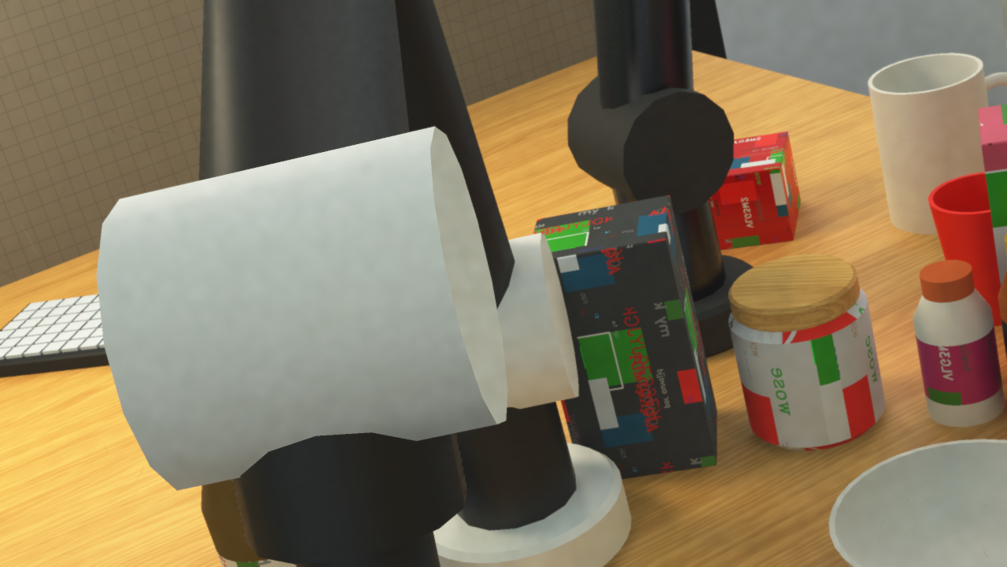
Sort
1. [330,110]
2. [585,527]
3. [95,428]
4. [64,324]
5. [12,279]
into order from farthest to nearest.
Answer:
[12,279] → [64,324] → [95,428] → [585,527] → [330,110]

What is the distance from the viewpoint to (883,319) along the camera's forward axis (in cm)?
112.3

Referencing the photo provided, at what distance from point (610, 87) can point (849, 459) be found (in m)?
0.30

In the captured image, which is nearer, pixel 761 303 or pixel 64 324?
pixel 761 303

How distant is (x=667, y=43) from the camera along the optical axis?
1073 millimetres

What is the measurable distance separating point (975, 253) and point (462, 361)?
0.66 m

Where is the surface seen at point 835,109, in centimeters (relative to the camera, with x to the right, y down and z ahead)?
(30.9, -16.2, 152.0)

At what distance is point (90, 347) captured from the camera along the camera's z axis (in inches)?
54.99

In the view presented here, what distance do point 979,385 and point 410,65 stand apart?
412 mm

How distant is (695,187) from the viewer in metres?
1.10

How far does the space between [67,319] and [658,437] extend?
0.68 m

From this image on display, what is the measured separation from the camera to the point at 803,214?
131.9cm

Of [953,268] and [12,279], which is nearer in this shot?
[953,268]

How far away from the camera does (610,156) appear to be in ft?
3.57

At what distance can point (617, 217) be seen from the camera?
0.99 meters

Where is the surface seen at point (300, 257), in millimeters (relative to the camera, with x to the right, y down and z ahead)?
(-58, -8, 470)

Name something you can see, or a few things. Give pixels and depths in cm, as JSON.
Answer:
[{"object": "box", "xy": [633, 339], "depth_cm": 97.3}]

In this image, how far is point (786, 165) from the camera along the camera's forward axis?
128.7 cm
